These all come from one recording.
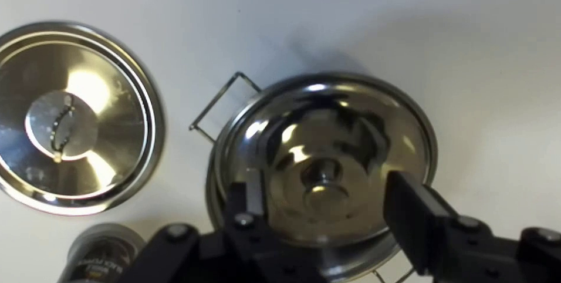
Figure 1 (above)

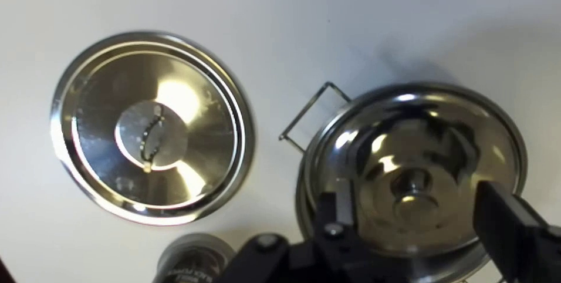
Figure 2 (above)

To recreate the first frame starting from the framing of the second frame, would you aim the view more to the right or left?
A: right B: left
A
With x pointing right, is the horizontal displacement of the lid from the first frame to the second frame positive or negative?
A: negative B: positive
B
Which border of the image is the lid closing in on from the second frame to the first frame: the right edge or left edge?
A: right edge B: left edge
B
